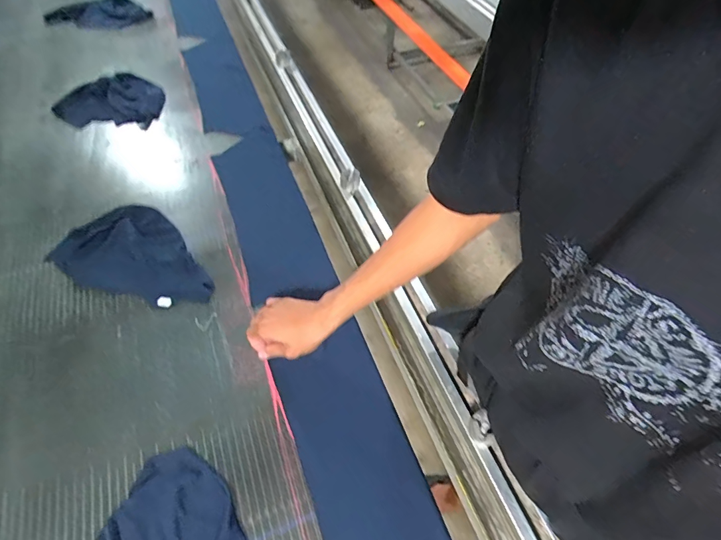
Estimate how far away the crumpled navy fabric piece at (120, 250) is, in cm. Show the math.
Opposite edges: (50, 251), (213, 292)
True span ≈ 28.9 cm
Span in pixels = sqrt((213 - 50)^2 + (292 - 251)^2) = 168 px
Focal length ≈ 410 px
Distance = focal length * true span / span in pixels = 410 * 28.9 / 168 = 70.5 cm
